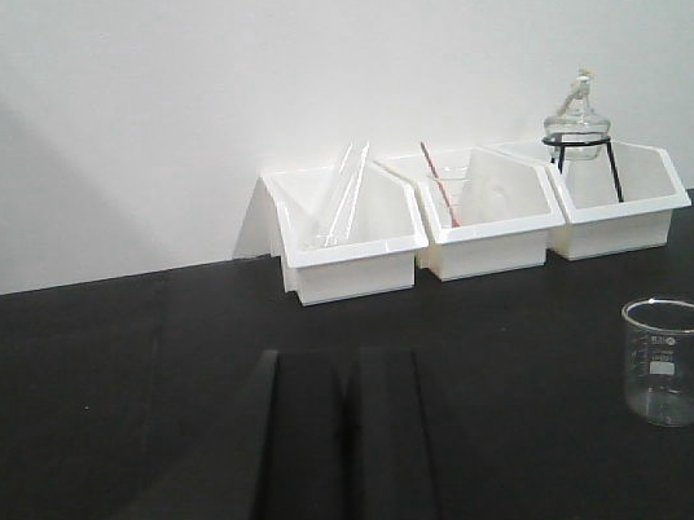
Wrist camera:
Prompt: Need depth of the point at (238,199) from the camera. Report lengths in mm. Number only.
Response: 856

Prompt: What's the z-distance of the point at (1,318) from the camera? Report lengths in mm. Number only.
Response: 737

Prompt: Compare the depth of the point at (297,208) and the point at (658,507); which is closer to the camera?
Response: point at (658,507)

Prompt: what is distance of the point at (323,132) to the camera
Report lengths in mm. Number only.
Response: 855

Prompt: Work out how far the point at (604,507) is from the point at (1,318). Report lengths in mm. Number only.
Response: 654

Prompt: The point at (74,199) or the point at (604,507), farther from camera?
Response: point at (74,199)

Prompt: How far is the point at (297,208) away from the point at (658,507)? Report lengths in mm. Number only.
Response: 585

Prompt: What is the true 3D distance from the point at (323,132) to the point at (74,199)? Report lengths in mm. Number only.
Response: 329

